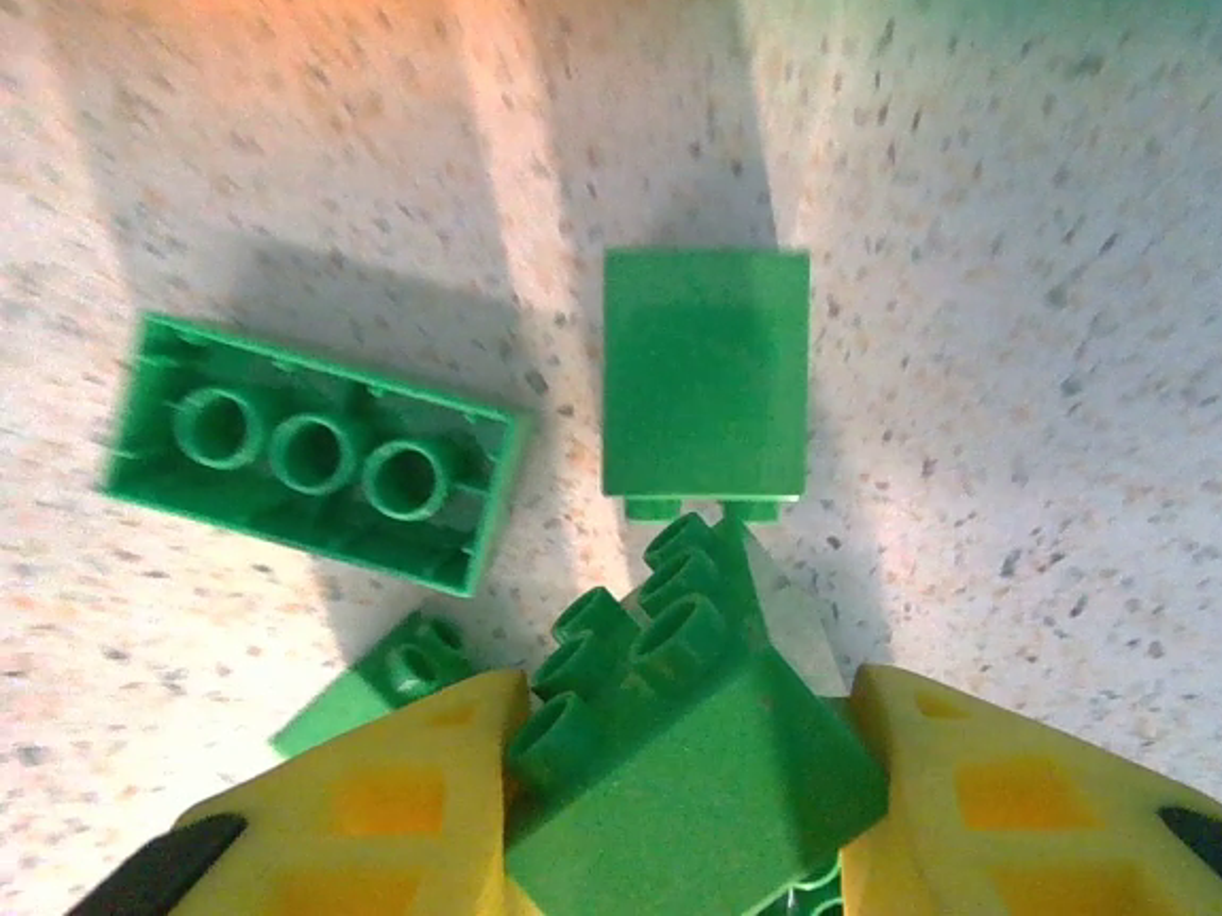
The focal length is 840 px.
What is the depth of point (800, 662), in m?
0.073
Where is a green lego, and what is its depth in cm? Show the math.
Location: (247, 436)
Opposite edges: (125, 402), (503, 509)
Size in the image = sqrt((503 - 125)^2 + (509 - 402)^2) = 393 px
Real size: about 6.4 cm
Depth = focal length * real size / size in the image = 840 * 6.4 / 393 = 13.7 cm
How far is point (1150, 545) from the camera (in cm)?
16.2
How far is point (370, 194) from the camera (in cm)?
15.7
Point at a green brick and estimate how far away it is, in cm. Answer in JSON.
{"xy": [676, 766], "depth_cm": 6.4}
